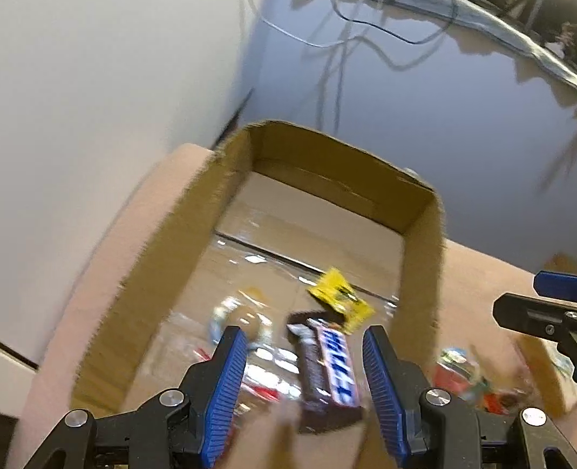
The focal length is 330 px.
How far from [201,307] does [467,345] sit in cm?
22.3

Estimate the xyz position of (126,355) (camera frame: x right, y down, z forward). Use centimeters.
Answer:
(-9.5, 6.9, 16.7)

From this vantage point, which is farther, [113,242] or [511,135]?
[511,135]

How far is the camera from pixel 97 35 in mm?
152

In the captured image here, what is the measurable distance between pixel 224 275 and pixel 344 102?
515 mm

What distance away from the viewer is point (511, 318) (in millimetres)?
140

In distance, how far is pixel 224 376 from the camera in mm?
85

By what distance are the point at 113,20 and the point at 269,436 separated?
0.926 ft

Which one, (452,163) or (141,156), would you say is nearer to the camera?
(141,156)

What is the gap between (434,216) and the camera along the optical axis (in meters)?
0.246

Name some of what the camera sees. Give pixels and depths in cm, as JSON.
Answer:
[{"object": "yellow packet", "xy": [341, 298], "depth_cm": 23.6}]

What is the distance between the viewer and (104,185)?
23.5 cm

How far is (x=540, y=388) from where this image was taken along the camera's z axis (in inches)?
8.89

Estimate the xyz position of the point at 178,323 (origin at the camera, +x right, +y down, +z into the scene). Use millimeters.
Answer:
(-75, 60, 209)

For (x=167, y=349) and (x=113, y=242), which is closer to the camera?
(x=167, y=349)

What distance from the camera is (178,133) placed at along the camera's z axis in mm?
356

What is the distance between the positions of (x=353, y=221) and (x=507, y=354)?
0.198m

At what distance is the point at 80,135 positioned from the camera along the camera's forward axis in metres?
0.182
